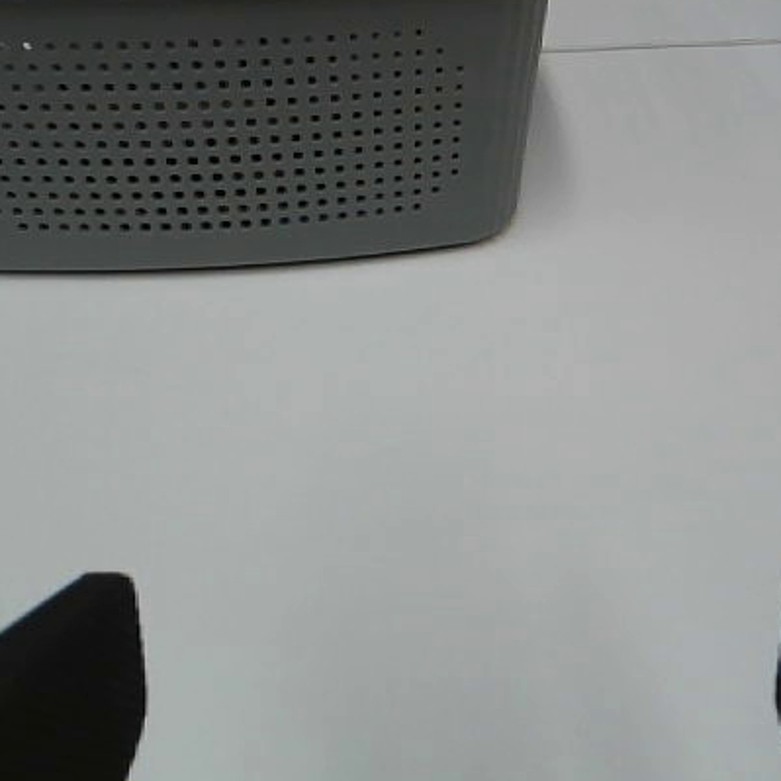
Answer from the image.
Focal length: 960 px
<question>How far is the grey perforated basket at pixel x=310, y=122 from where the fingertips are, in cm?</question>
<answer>about 39.1cm</answer>
